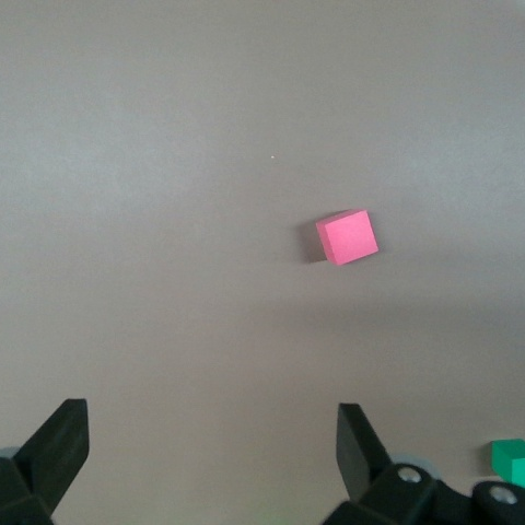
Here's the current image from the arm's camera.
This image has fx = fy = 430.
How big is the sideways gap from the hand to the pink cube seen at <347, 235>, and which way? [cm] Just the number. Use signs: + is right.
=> +15
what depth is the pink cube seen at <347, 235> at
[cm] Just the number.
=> 57
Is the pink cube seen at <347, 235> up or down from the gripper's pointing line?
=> up
